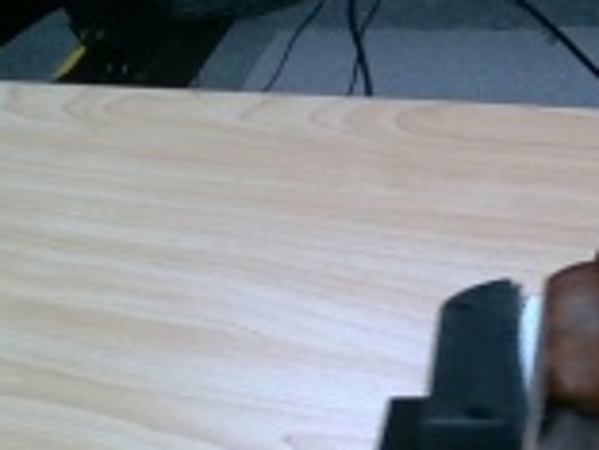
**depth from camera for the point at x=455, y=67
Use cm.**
143.0 centimetres, roughly.

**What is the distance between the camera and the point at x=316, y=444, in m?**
It's about 0.317 metres away.

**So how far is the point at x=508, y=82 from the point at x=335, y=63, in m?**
It comes to 0.343 metres.

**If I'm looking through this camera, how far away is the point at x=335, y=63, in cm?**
Roughly 156.1 centimetres from the viewpoint.

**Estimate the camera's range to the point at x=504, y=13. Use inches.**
The point at x=504, y=13 sits about 58.0 inches away.

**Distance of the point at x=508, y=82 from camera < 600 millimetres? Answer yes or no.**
No.

